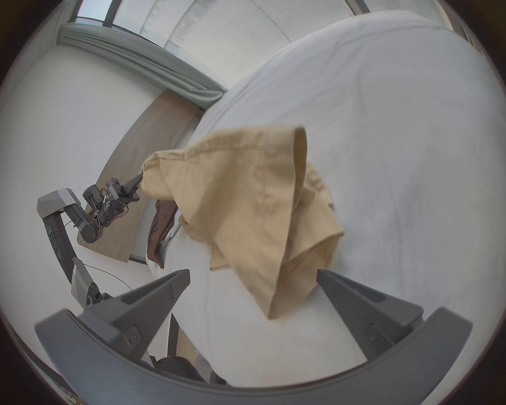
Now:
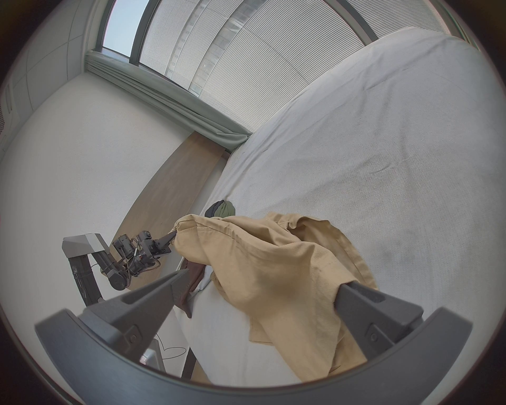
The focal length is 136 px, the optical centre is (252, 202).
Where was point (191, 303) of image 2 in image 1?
[164, 253]
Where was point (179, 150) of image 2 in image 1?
[150, 109]
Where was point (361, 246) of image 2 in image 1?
[311, 154]
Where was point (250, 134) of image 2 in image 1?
[225, 91]
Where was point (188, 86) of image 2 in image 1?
[163, 44]
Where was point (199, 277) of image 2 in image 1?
[169, 224]
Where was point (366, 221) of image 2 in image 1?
[317, 134]
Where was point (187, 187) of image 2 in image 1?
[159, 146]
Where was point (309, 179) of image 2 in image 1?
[271, 114]
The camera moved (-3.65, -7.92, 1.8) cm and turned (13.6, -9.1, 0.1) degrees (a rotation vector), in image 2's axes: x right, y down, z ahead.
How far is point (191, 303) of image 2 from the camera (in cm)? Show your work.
Match in image 1: (164, 253)
Lens distortion: too large to triangulate
Depth by eye ≈ 41.0 cm
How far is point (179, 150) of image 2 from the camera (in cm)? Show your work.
Match in image 1: (150, 109)
Lens distortion: too large to triangulate
Depth by eye ≈ 111.6 cm
